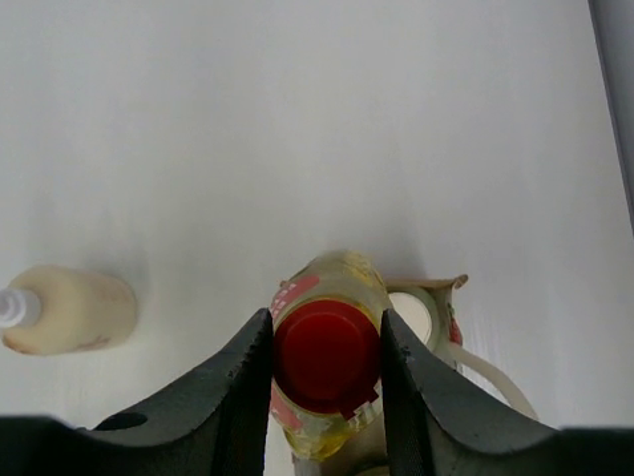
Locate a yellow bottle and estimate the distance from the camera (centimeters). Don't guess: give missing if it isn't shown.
(330,432), 15.0 cm
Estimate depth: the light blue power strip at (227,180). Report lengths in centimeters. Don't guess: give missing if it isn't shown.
missing
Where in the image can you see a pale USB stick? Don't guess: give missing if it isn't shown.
missing
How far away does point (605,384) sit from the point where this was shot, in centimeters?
50.2
